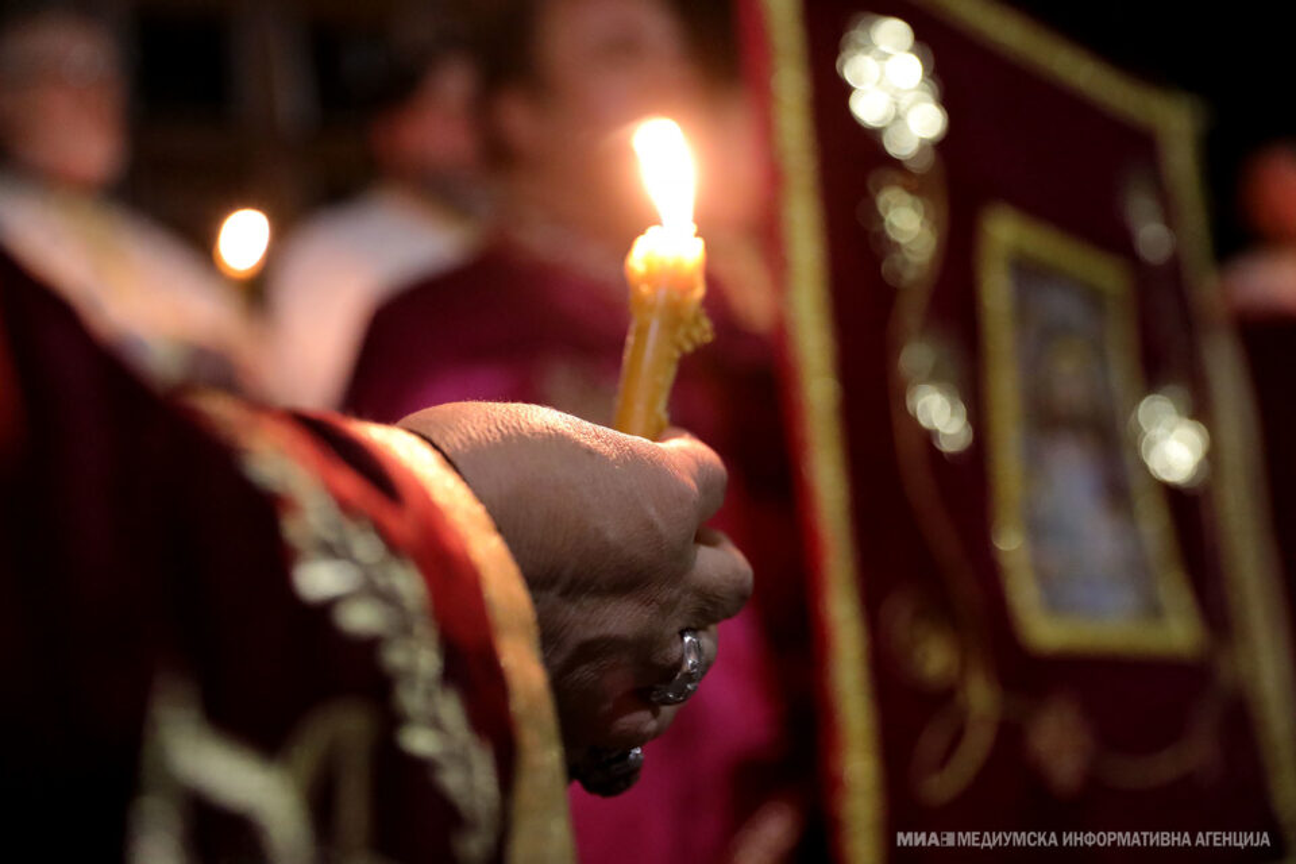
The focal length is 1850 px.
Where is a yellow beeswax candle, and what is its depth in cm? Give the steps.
Pixel: (662, 284)
Endpoints: (651, 438), (672, 122)
Size in the image = √((672 - 651)² + (438 - 122)²) = 317 px
Physical size ≈ 8.5 cm
Distance = focal length × physical size / size in the image = 1850 × 8.5 / 317 = 49.6 cm
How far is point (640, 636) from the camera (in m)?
0.498
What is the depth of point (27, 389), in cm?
46.3
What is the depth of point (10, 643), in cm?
42.3
